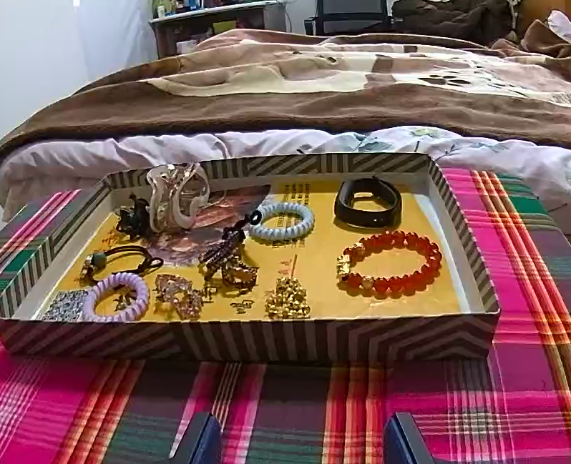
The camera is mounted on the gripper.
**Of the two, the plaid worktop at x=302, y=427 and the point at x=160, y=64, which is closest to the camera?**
Should be the plaid worktop at x=302, y=427.

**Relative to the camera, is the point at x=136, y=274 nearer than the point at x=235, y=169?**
Yes.

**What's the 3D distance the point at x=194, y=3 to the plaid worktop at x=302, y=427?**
About 2813 mm, straight-line.

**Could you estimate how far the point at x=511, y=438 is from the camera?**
I'd say 178 mm.

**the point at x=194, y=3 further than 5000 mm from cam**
No.

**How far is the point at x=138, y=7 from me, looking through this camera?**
Approximately 2281 mm.

